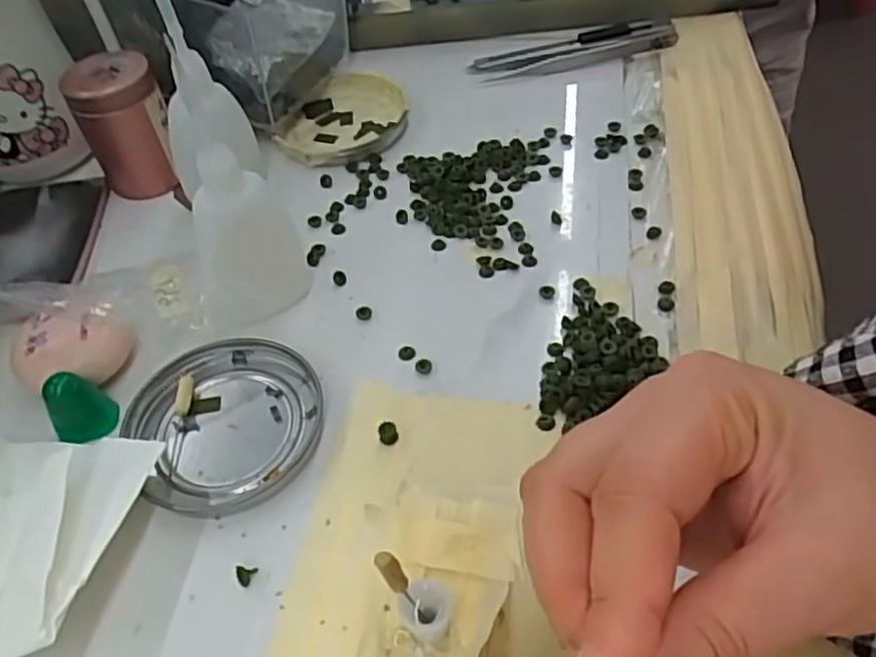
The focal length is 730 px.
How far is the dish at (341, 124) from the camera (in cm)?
42.6
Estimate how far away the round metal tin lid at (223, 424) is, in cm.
29.5
